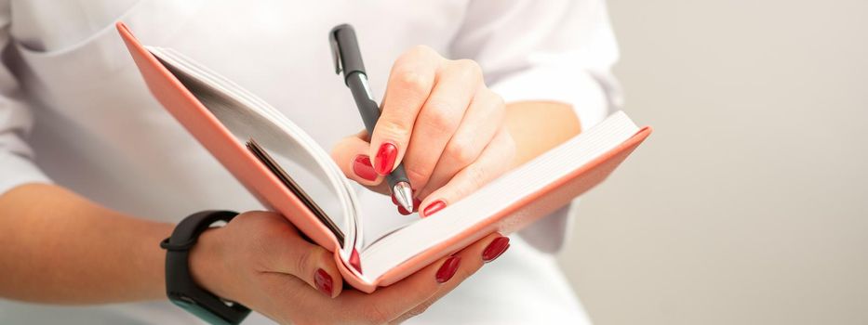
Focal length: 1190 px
[request] At what distance from the camera does the pen at <366, 100> appear in centimetres?
[reply] Around 71.2 centimetres.
[request] At what distance from the camera does the pink notebook cover appear in centimetres?
[reply] Around 57.6 centimetres.
[request] At what distance from the camera does the pen barrel at <371, 118> appear in centimetres?
[reply] Around 69.9 centimetres.
[request] At what distance from the camera does point <373, 27> appear in centimetres?
[reply] Around 90.9 centimetres.
[request] At what distance from the camera does point <92, 104> appear in centimetres?
[reply] Around 86.2 centimetres.
[request] At what distance from the camera does point <39, 240> appear in centimetres?
[reply] Around 83.1 centimetres.
